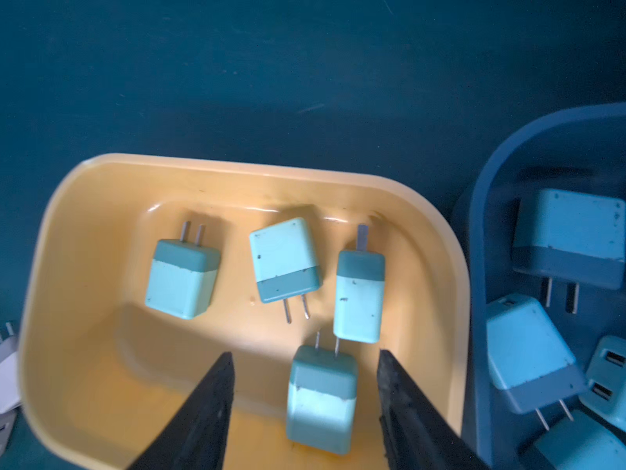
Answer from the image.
Where along the depth axis is the yellow bin @ (250, 170), counting from the camera in cm?
13.7 centimetres

what is the distance from camera to pixel (168, 127) minus the distance to pixel (450, 238)
Give it in cm.
9.9 centimetres

Please report the distance between the lens and pixel (547, 125). Give it in cm.
12.2 centimetres

I'd like the distance from the camera to pixel (127, 369). Give it in cm.
20.1 centimetres

